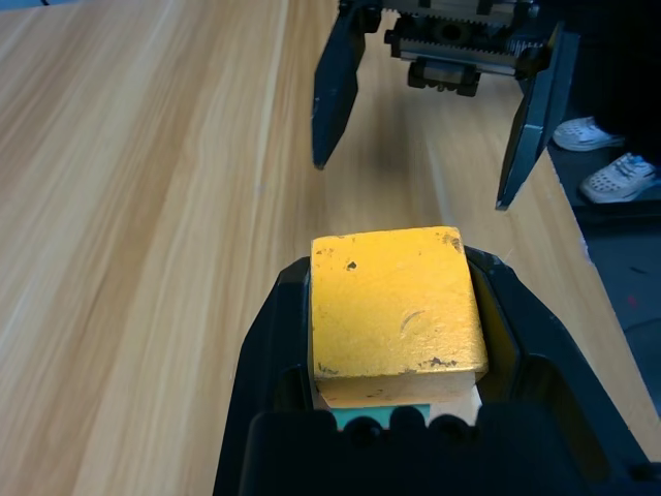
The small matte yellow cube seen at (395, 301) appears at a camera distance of 102 mm.
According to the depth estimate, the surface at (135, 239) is 303 mm from the camera.
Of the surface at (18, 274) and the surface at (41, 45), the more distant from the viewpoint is the surface at (41, 45).
